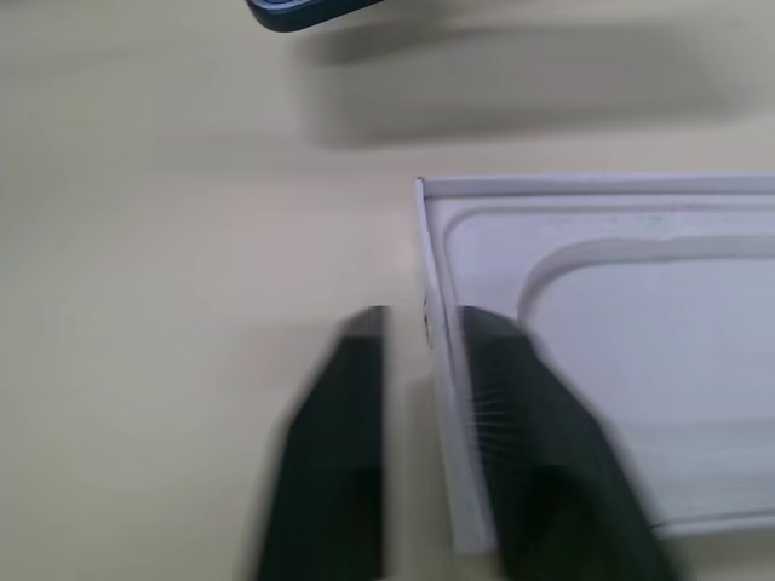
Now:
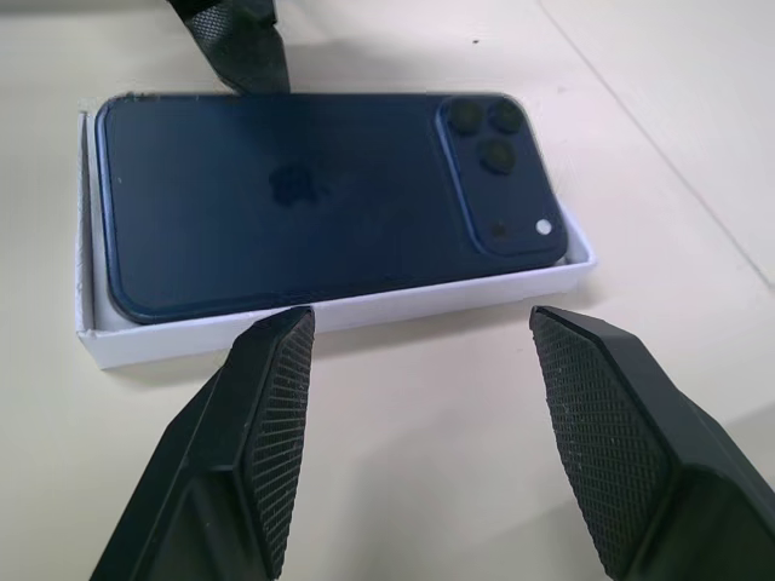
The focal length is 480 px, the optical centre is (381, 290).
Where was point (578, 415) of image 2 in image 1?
on the gripper
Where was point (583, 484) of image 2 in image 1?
on the gripper
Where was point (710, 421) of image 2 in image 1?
on the gripper
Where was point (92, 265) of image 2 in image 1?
moved
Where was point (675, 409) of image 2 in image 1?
on the gripper
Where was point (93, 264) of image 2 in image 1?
moved
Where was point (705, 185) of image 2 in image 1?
out of view
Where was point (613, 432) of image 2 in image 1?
on the gripper
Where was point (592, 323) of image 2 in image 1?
on the gripper
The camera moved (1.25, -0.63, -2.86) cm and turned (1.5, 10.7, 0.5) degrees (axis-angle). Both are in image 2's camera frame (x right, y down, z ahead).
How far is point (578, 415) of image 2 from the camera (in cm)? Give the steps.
In image 1: it moves with the camera, so can't triangulate
Depth by eye ≈ 8.0 cm
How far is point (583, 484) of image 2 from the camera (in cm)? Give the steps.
In image 1: it moves with the camera, so can't triangulate
Depth by eye ≈ 7.8 cm
